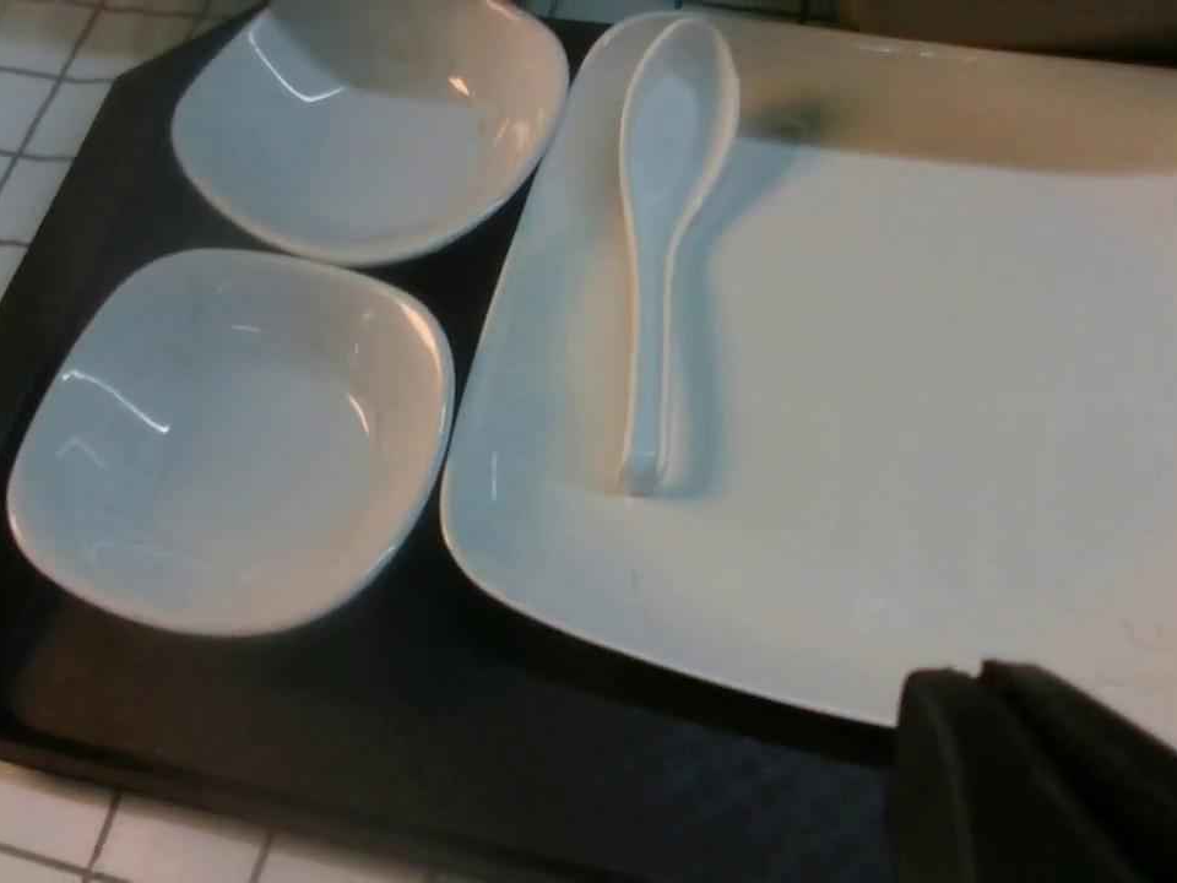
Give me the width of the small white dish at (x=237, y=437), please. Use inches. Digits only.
4.9
